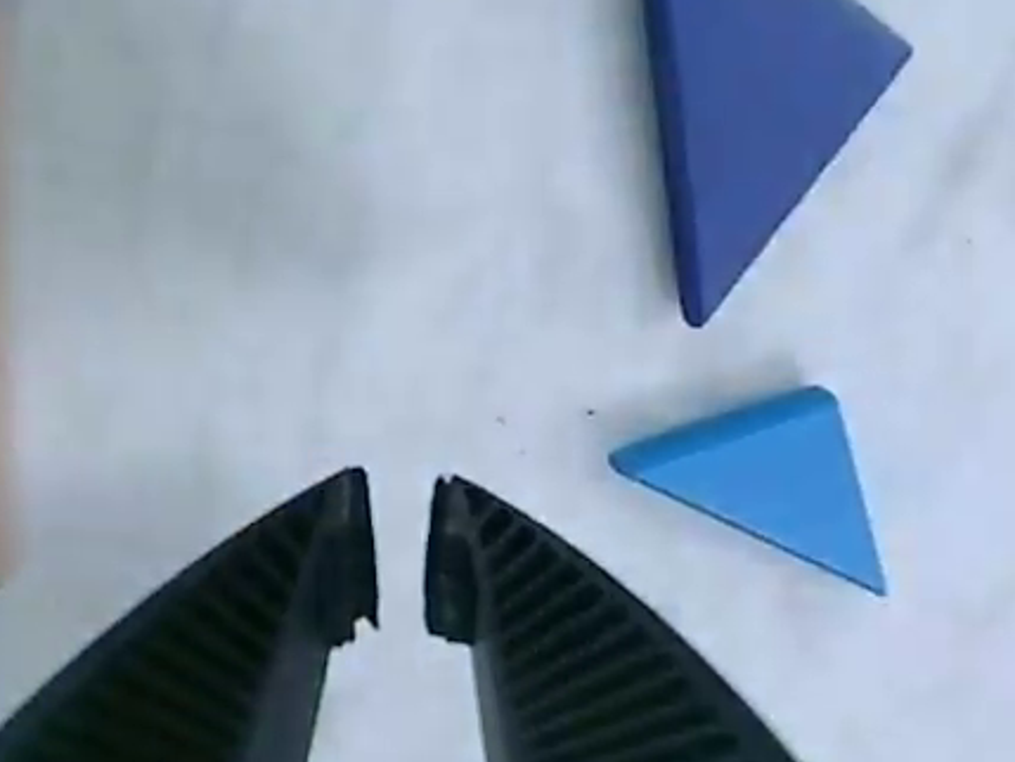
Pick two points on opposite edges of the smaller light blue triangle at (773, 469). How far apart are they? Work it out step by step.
True span ≈ 2.4 cm
Edges: (744, 531), (813, 386)
Span in pixels = √((813 - 744)² + (531 - 386)²) = 161 px
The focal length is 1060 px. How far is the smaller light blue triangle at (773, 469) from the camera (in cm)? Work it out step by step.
Distance = focal length · true span / span in pixels = 1060 · 2.4 / 161 = 15.8 cm
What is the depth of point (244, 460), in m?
0.166
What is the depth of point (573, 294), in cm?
16.1
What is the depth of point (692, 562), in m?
0.171
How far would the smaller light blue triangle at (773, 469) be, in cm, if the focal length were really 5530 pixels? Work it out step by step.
Distance = focal length · true span / span in pixels = 5530 · 2.4 / 161 = 82.4 cm
